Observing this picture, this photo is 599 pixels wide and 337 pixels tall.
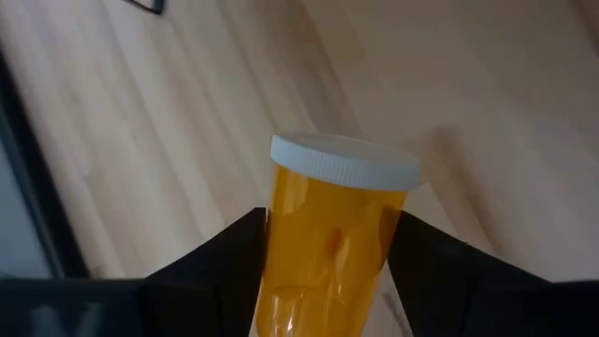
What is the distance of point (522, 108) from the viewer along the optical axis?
15.4cm

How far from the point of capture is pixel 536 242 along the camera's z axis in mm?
156

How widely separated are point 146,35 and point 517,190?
0.885ft

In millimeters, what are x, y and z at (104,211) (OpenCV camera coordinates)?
(-171, 34, 260)

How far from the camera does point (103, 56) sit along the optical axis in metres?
0.248

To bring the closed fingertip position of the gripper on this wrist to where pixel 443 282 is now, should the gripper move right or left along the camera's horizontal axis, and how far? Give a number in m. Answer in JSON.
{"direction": "right", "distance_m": 0.023}

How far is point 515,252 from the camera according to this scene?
0.159 meters

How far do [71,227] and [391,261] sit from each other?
300 millimetres

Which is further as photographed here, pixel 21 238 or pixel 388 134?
pixel 21 238

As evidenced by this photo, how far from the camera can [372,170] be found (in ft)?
0.246

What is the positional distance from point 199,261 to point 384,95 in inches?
5.71

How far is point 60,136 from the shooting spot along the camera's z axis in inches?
10.70

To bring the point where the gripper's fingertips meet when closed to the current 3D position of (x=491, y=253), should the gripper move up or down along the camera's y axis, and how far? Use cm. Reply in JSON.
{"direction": "down", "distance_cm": 2.5}

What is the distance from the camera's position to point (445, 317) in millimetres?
70

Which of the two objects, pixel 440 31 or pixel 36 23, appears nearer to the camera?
pixel 440 31

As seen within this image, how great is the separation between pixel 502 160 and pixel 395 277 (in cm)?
10.6

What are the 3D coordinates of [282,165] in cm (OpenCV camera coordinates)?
(-0.5, -0.2, 8.3)

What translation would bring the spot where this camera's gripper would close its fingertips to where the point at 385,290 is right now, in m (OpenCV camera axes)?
(0.041, 0.054, 0.075)

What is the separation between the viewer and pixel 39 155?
28.2 cm

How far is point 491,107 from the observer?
158 millimetres

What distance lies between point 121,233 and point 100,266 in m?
0.042

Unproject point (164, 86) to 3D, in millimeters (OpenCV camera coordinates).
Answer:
(-104, -64, 229)

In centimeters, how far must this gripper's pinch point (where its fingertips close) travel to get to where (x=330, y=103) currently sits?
9.9

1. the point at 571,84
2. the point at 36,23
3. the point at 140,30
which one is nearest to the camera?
the point at 571,84

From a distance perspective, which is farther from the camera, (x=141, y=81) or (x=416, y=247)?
(x=141, y=81)

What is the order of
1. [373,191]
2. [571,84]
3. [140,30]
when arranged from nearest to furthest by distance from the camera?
[373,191], [571,84], [140,30]

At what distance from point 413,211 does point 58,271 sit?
29.8 cm
